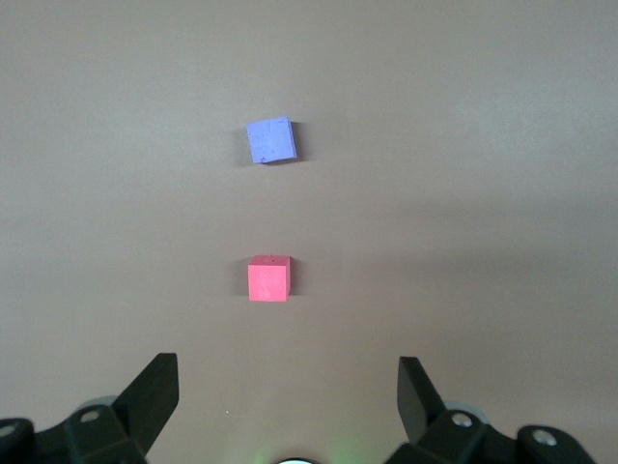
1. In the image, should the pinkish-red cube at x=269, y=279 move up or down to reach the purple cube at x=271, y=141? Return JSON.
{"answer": "up"}
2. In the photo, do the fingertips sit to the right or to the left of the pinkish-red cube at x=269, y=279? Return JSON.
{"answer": "right"}
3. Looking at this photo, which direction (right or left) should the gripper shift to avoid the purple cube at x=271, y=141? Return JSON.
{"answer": "right"}
